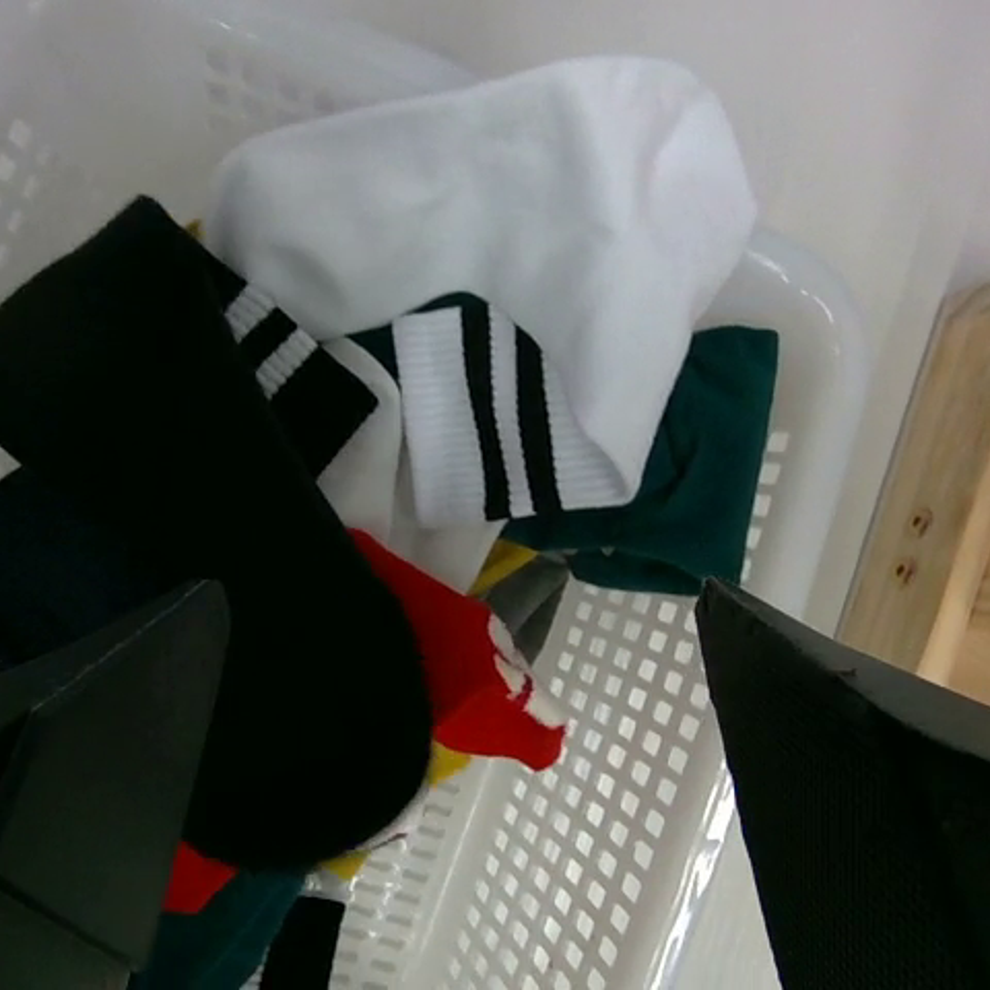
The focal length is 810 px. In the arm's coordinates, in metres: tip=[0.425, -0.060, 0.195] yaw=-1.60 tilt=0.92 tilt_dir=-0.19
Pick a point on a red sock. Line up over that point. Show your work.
Red sock: pixel (489, 706)
Going straight down, the gripper lands at: (390, 569)
Gap right in the picture ≈ 0.024 m
Gap up in the picture ≈ -0.037 m
Picture right, in the arm's axes = (cos(yaw), sin(yaw)) = (cos(-1.60), sin(-1.60)) = (-0.029, -1.000)
Picture up, in the arm's axes = (-sin(yaw), cos(yaw)) = (1.000, -0.029)
Move = gap right × picture right + gap up × picture up = 0.024 × (-0.029, -1.000) + (-0.037) × (1.000, -0.029) = (-0.038, -0.023) m
Goal = tip + move = (0.425, -0.060) + (-0.038, -0.023) = (0.387, -0.083) m
Length of the move = √((-0.038)² + (-0.023)²) = 0.044 m
Lined up to begin with (within 0.02 m)? 0.044 ≥ 0.02, so no
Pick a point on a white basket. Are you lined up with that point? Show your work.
White basket: pixel (557, 877)
Going straight down, the gripper lands at: (390, 569)
Gap right in the picture ≈ 0.059 m
Gap up in the picture ≈ -0.107 m
Picture right, in the arm's axes = (cos(yaw), sin(yaw)) = (cos(-1.60), sin(-1.60)) = (-0.029, -1.000)
Picture up, in the arm's axes = (-sin(yaw), cos(yaw)) = (1.000, -0.029)
Move = gap right × picture right + gap up × picture up = 0.059 × (-0.029, -1.000) + (-0.107) × (1.000, -0.029) = (-0.109, -0.056) m
Goal = tip + move = (0.425, -0.060) + (-0.109, -0.056) = (0.316, -0.116) m
Length of the move = √((-0.109)² + (-0.056)²) = 0.123 m
Lined up (within 0.02 m)? 0.123 ≥ 0.02, so no
